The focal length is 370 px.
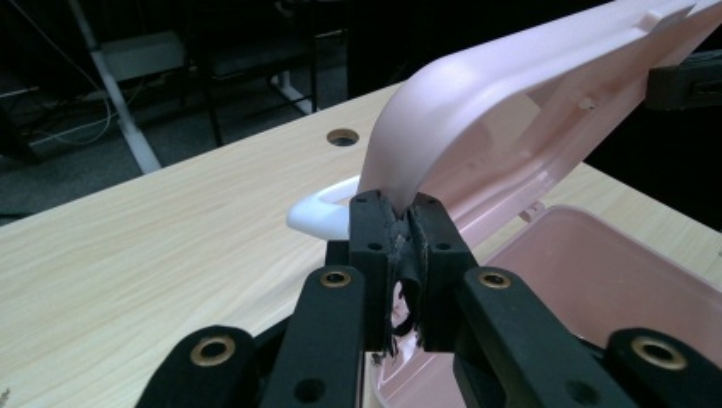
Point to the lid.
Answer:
(475, 128)

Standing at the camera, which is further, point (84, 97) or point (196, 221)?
point (84, 97)

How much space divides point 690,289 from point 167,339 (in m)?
0.41

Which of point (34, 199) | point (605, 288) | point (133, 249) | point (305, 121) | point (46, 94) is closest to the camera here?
point (605, 288)

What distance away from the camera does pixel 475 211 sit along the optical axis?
0.23 metres

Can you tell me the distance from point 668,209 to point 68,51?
192.6 cm

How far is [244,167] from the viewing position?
1.669 feet

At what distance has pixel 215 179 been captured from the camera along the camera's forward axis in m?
0.49

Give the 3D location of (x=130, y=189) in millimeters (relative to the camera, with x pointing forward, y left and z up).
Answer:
(467, 293, 19)

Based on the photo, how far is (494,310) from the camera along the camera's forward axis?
0.06 meters

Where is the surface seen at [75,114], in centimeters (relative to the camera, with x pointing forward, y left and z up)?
(171.5, 133.5, 41.9)

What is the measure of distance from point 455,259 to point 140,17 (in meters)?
1.84

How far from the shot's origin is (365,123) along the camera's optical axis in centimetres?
60.3

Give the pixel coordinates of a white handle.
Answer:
(320,209)

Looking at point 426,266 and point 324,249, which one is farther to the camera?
point 324,249

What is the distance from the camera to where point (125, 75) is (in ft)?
4.79

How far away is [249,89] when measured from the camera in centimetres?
198.1

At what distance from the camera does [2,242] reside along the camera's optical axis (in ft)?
1.31
